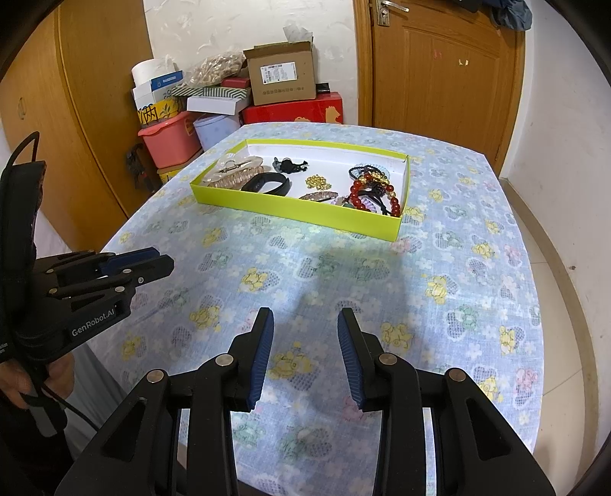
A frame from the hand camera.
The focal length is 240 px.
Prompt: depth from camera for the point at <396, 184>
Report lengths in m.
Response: Somewhere near 0.296 meters.

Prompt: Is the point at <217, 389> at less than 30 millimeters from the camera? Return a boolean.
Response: false

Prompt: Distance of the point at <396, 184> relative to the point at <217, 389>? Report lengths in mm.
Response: I get 314 millimeters.

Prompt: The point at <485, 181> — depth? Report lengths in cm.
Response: Depth: 29.7 centimeters.

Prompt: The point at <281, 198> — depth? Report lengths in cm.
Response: That's 24.6 centimeters.

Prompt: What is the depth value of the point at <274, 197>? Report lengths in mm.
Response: I'd estimate 248 millimeters.

